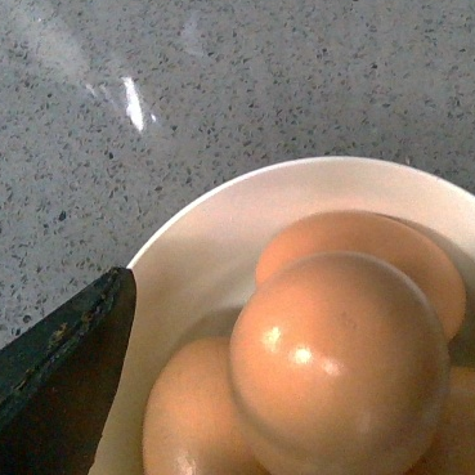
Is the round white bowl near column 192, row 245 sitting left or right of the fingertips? left
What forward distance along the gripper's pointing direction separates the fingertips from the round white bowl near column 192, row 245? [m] 0.034 meters
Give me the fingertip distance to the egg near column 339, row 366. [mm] 19 millimeters
